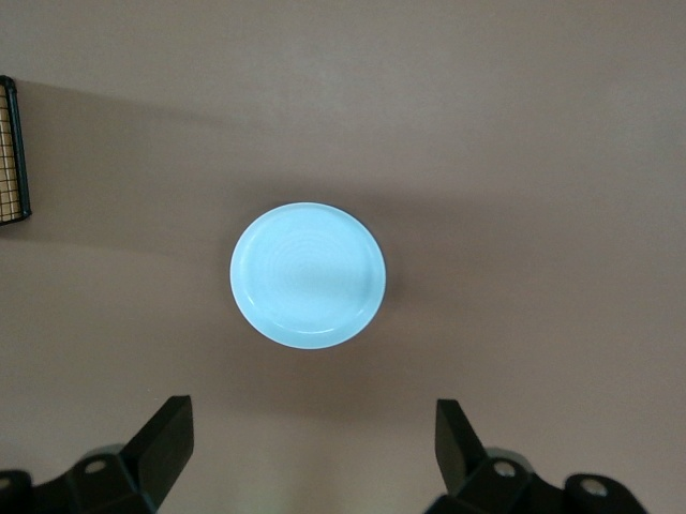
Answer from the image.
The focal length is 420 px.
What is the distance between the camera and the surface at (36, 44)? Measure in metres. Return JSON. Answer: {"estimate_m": 0.442}
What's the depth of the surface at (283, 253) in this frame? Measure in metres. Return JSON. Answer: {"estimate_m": 0.500}
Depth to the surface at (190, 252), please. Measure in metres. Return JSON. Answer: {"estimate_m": 0.507}
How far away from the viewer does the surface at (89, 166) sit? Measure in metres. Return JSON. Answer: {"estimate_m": 0.478}
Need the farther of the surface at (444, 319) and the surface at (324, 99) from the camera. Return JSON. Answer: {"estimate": "surface at (444, 319)"}
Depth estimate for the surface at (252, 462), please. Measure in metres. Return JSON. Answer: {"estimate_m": 0.592}
